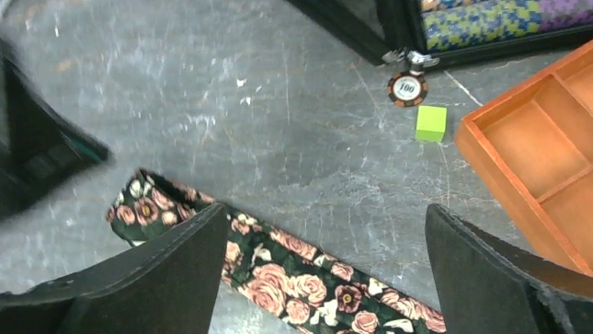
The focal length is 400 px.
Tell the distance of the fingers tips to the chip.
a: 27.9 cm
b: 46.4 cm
a
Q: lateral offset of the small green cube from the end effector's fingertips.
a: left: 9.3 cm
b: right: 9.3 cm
b
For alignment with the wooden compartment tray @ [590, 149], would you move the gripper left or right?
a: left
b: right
b
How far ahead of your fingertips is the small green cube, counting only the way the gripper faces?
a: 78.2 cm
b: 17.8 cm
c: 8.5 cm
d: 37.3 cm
b
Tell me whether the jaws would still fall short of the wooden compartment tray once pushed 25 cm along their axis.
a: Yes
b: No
b
